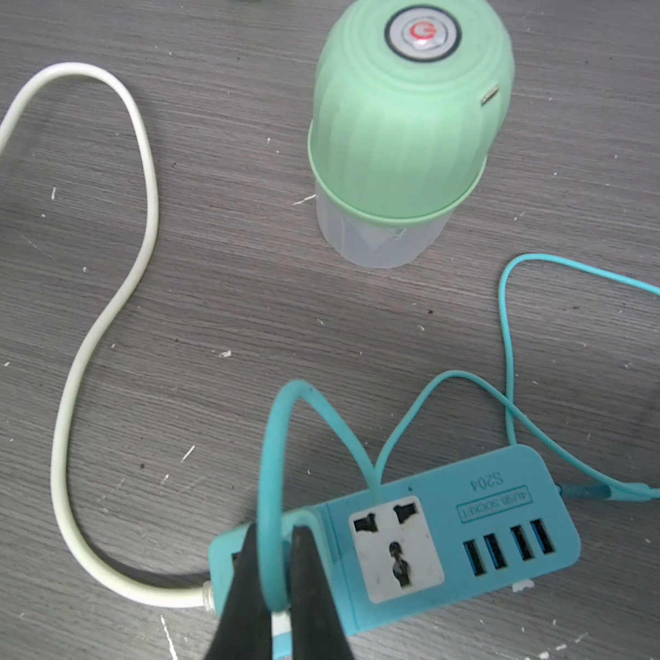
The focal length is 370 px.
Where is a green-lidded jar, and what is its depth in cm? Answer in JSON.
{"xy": [416, 65], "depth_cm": 13.7}
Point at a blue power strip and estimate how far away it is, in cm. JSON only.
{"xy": [482, 510], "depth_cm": 16.6}
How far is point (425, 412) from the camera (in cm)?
20.8
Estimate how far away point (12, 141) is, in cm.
28.5
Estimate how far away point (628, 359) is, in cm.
21.0
